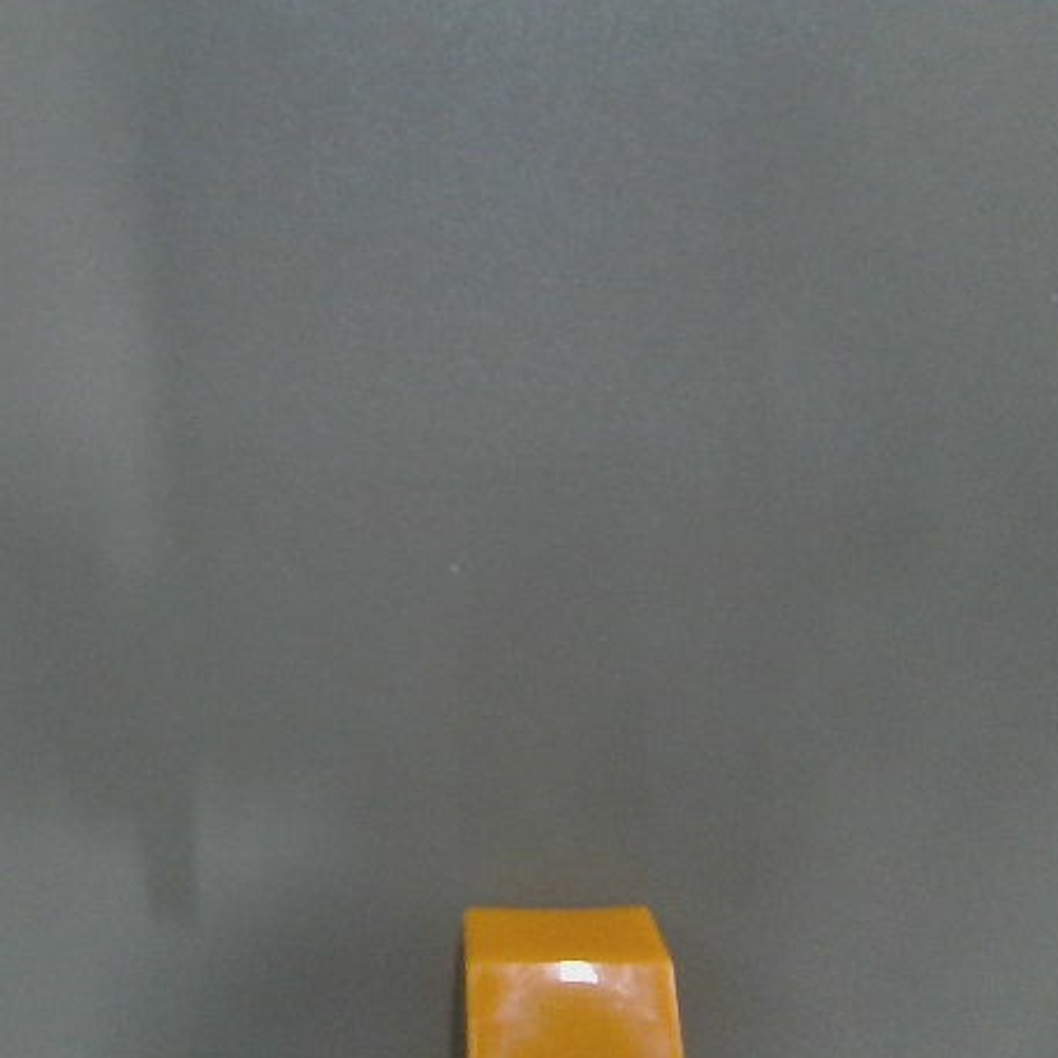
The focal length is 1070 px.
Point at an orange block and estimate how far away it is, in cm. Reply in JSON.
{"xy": [570, 987], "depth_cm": 16.3}
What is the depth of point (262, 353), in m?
0.178
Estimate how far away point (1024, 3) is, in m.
0.171
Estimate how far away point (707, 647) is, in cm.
17.9
